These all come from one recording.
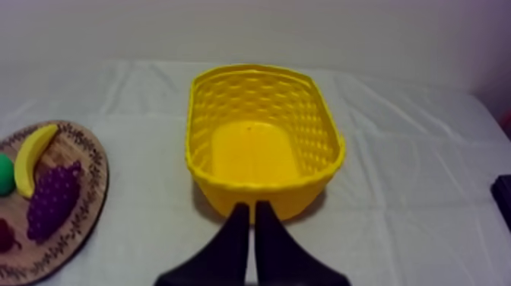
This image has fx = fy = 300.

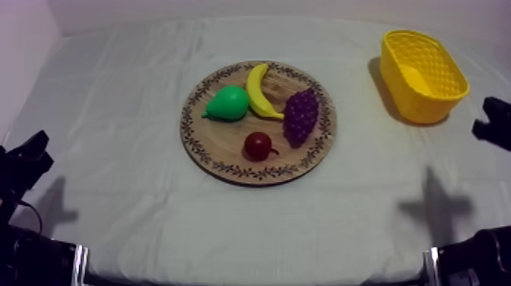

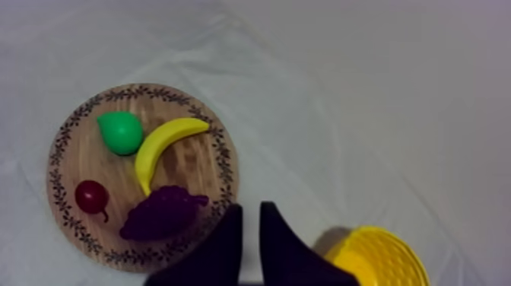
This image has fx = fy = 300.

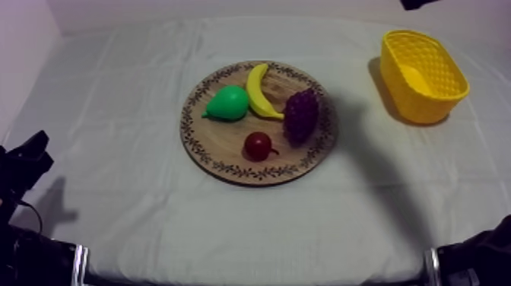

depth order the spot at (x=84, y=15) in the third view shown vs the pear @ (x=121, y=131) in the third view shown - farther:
spot at (x=84, y=15) in the third view shown
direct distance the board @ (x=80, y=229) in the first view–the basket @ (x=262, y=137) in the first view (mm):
306
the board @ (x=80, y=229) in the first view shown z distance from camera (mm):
315
